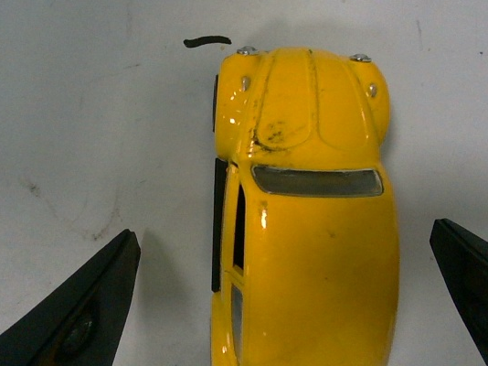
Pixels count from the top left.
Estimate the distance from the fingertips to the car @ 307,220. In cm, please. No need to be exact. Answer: 2
